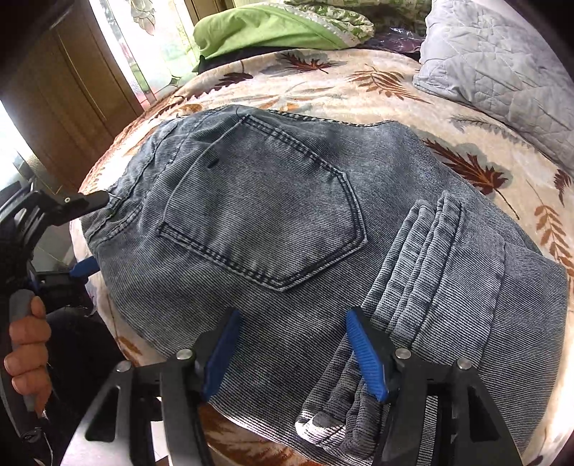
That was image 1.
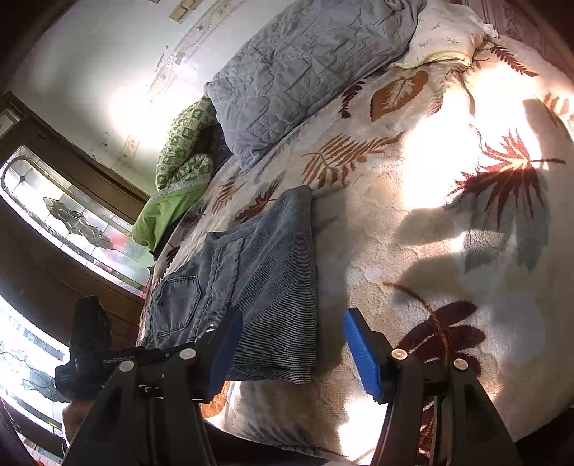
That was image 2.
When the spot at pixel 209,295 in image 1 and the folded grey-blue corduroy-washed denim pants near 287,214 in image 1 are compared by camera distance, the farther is the folded grey-blue corduroy-washed denim pants near 287,214 in image 1.
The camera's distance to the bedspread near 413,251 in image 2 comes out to 0.138m.
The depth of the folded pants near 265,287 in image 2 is 0.193m.
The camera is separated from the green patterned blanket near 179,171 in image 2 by 0.669m.
